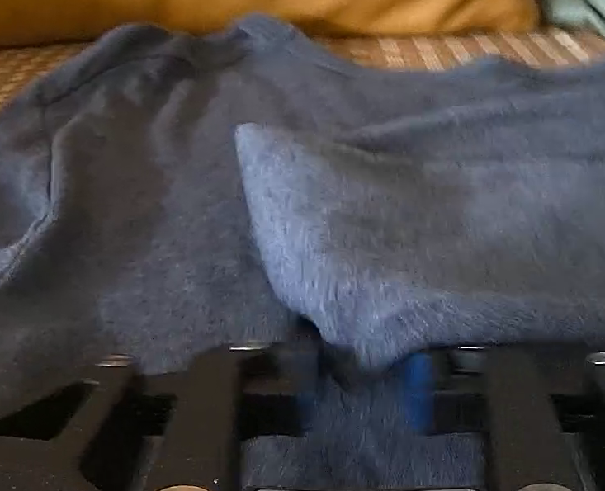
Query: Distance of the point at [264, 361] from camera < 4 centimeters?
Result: no
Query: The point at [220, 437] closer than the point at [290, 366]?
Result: yes
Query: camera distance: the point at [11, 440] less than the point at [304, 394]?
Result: yes
